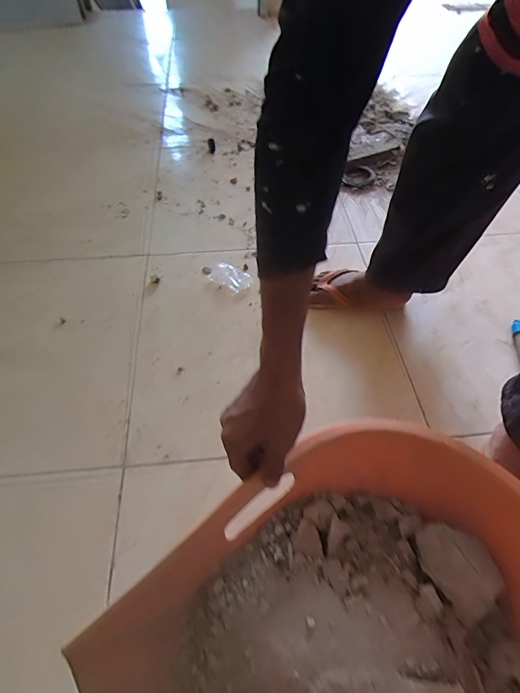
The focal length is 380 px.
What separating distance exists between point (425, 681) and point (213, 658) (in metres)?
0.19

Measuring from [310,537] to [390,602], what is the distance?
0.304 feet

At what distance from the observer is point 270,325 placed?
1.036 feet

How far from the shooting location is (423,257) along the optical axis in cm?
64.5

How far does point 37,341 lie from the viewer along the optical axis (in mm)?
688

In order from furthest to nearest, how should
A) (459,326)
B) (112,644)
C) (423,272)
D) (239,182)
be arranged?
(239,182), (459,326), (423,272), (112,644)

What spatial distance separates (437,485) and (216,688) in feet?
0.95

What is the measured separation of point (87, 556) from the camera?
0.51 meters

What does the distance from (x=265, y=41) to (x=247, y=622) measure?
105.05 inches

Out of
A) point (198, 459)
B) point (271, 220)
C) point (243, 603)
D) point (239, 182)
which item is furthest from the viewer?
point (239, 182)

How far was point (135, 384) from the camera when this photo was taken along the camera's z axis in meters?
0.66

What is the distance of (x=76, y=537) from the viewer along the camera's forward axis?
1.699 ft

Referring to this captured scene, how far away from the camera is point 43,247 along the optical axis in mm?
783

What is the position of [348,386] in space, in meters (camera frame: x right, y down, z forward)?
(0.159, 0.071, 0.686)

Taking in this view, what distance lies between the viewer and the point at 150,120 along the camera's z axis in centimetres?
124.0

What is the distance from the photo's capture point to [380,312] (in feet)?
2.49

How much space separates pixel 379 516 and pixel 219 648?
0.21 metres

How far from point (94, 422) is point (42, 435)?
0.07m

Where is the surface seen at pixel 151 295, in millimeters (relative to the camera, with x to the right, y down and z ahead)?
(-224, -106, 783)

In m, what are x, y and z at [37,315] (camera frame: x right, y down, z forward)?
(-0.414, -0.058, 0.706)

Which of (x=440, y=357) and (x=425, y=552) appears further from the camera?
(x=440, y=357)

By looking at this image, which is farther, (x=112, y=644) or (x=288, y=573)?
(x=288, y=573)

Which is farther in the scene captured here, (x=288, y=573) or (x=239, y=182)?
(x=239, y=182)
